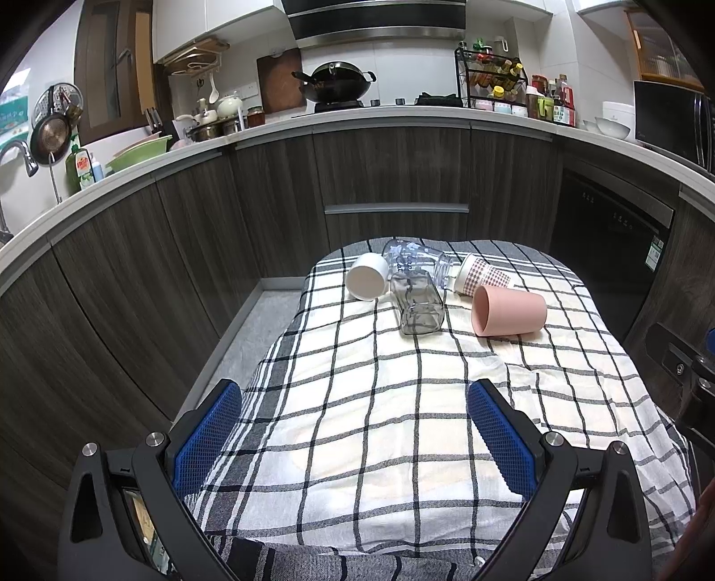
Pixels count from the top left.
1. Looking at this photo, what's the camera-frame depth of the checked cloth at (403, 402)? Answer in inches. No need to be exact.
Somewhere near 12 in.
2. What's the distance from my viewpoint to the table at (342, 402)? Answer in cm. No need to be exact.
Close to 31 cm.
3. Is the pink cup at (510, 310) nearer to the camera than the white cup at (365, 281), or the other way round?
It's the pink cup.
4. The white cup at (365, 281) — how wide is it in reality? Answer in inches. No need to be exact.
That'd be about 3 in.
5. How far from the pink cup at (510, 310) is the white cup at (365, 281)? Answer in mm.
Around 230 mm, point to point.
